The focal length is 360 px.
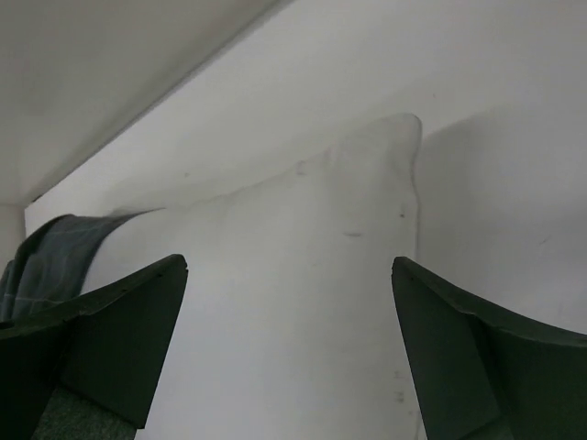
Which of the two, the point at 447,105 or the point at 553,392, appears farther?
the point at 447,105

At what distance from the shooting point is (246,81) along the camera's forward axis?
504 millimetres

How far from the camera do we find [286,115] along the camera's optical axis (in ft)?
1.523

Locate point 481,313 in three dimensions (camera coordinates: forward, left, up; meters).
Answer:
(0.087, -0.044, -0.023)

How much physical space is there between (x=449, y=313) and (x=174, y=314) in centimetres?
9.8

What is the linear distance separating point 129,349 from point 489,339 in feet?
0.305

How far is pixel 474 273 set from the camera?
337 millimetres

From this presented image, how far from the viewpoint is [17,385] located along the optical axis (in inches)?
2.48

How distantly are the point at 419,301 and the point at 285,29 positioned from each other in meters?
0.456

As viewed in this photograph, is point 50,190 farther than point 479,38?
Yes

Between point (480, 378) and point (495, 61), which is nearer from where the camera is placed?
point (480, 378)

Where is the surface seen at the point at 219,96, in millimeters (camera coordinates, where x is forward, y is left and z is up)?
(530, 118, 179)

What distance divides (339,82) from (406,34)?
88mm

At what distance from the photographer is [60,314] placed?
85mm

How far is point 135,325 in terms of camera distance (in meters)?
0.105

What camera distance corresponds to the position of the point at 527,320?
0.274 ft

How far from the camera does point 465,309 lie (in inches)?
3.50
